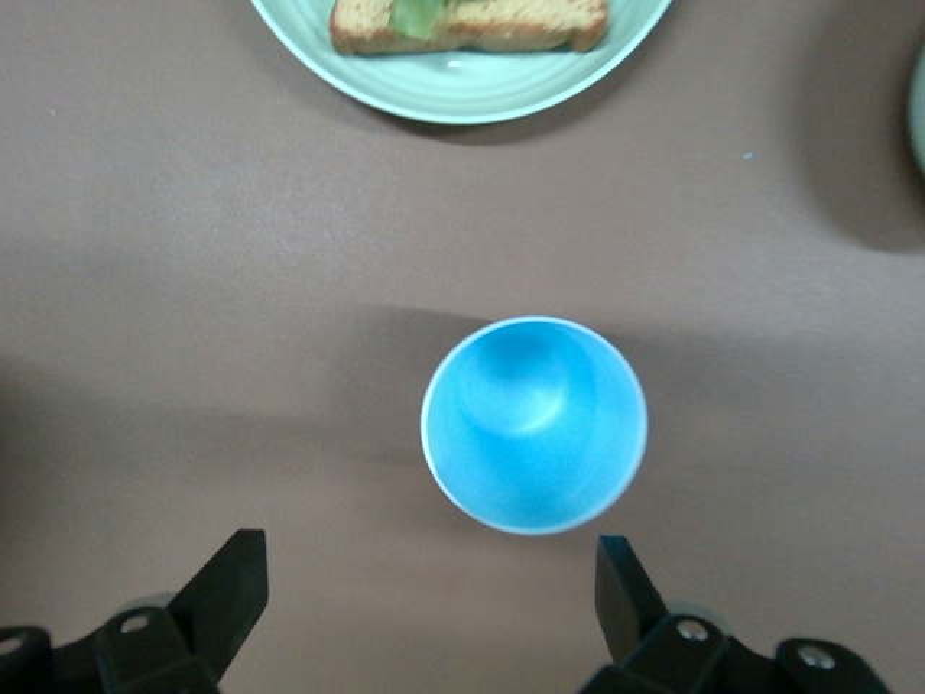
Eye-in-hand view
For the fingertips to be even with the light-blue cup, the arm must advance 0.107 m.
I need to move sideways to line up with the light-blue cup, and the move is 0.043 m to the right.
